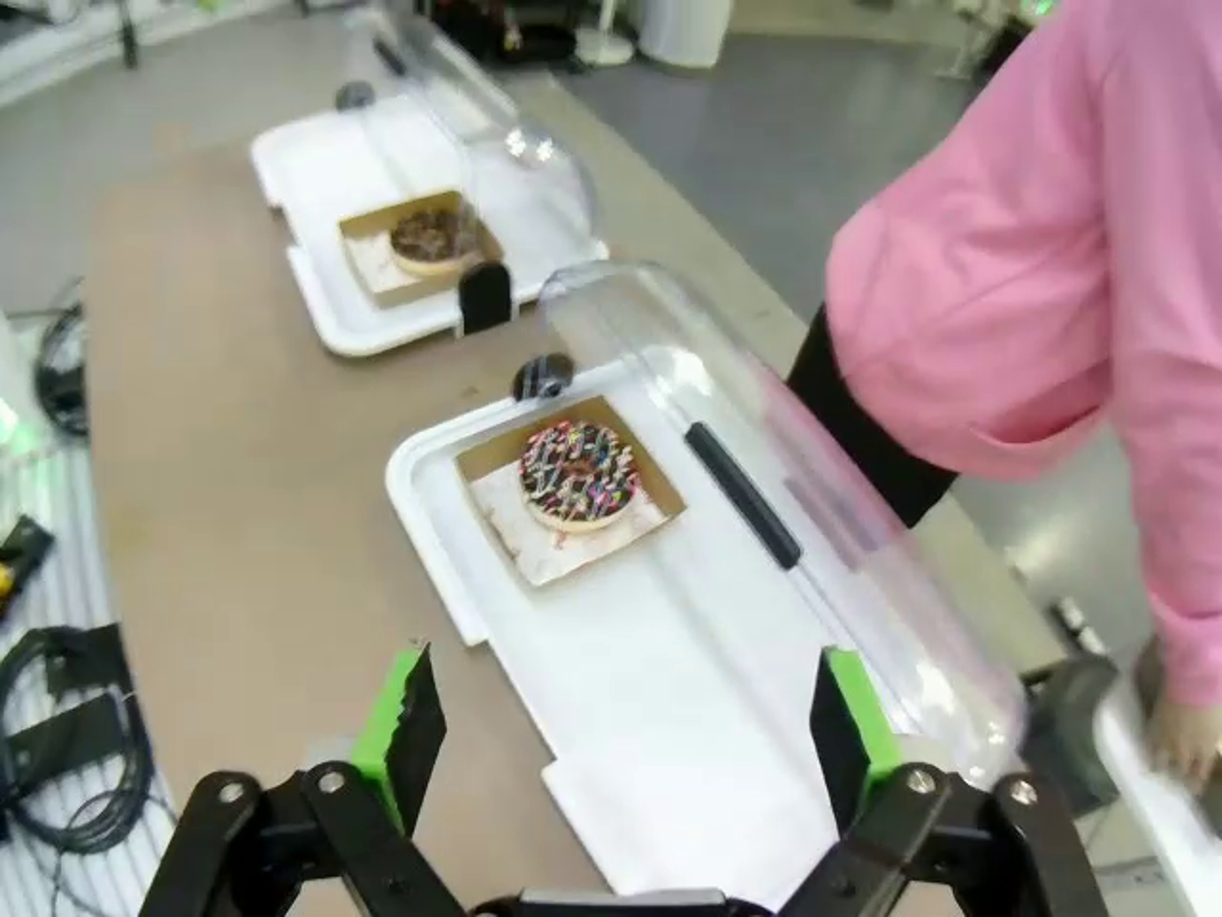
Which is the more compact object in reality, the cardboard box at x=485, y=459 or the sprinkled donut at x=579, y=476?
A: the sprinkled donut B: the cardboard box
A

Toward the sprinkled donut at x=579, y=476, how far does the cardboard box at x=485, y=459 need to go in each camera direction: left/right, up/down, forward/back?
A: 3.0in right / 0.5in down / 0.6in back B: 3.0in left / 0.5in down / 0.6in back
A

